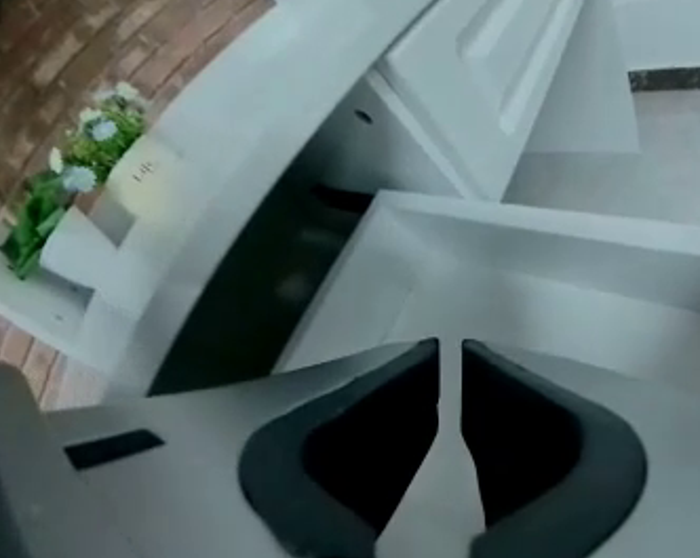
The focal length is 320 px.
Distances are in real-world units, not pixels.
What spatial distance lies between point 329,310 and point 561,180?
0.872m

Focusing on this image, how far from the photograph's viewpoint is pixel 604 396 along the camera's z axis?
62 mm

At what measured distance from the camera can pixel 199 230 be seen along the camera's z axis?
128mm

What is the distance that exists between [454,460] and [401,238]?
7.24 inches

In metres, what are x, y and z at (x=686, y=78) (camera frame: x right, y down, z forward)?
(0.985, -0.559, 0.471)

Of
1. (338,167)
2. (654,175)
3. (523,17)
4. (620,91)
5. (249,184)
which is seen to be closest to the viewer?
(249,184)

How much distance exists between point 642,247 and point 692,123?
98.4 cm

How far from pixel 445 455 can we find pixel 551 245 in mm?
170

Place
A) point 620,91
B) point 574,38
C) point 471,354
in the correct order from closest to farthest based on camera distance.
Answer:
point 471,354, point 574,38, point 620,91

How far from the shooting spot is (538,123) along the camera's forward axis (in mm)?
748

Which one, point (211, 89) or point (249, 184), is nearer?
point (249, 184)

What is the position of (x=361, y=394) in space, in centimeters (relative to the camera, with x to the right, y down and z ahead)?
(0.2, 3.1, 8.8)

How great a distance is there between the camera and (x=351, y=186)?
14.04 inches

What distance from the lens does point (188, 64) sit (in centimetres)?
59.5

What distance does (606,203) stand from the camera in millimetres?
654

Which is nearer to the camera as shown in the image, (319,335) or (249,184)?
(249,184)

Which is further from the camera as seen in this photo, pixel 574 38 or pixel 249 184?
pixel 574 38

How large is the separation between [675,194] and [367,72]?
0.878 meters

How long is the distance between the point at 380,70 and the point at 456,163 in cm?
8.6

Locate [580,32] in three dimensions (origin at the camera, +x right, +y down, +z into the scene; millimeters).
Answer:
(453, -500, 405)

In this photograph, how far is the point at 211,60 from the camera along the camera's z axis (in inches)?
24.00

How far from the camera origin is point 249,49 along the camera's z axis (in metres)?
0.549

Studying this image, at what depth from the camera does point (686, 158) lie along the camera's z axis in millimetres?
493
